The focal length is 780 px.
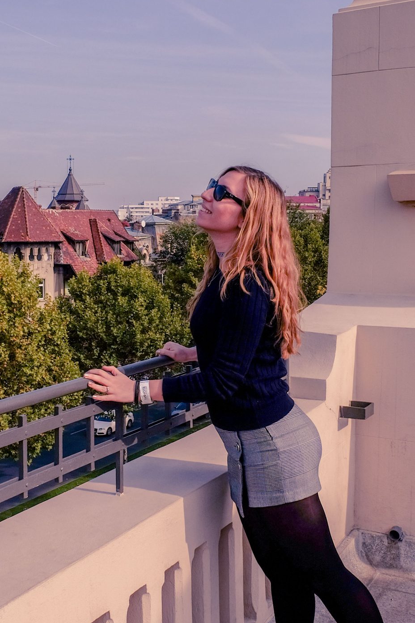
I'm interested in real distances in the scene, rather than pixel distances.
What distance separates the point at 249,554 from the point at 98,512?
117 cm

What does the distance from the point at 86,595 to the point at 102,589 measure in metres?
0.09

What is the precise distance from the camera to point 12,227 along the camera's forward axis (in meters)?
52.0

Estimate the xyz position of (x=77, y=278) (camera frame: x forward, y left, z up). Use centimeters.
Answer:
(3586, 605, 154)

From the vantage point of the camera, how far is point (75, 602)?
2531 millimetres

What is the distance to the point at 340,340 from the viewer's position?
5.01m

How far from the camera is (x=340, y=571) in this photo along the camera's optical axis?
304 centimetres

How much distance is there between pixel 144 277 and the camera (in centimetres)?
3524

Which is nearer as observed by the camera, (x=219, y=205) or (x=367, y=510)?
(x=219, y=205)

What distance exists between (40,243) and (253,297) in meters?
51.4

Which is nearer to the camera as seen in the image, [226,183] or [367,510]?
[226,183]

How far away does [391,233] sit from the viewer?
19.0 feet

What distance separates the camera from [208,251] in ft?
10.3

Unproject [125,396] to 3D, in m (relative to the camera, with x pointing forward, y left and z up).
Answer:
(2.82, 0.30, -0.31)

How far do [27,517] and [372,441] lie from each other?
3065 mm

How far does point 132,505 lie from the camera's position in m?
3.07

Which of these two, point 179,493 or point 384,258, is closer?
point 179,493

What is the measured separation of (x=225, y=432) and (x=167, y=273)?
1738 inches

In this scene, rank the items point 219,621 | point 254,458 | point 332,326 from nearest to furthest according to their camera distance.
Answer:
point 254,458
point 219,621
point 332,326

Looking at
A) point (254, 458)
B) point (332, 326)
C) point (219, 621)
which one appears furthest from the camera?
point (332, 326)

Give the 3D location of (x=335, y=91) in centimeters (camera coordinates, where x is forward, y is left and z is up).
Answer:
(580, -93, 160)

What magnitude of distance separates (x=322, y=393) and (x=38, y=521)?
7.98 feet

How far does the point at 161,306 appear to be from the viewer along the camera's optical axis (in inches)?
1354
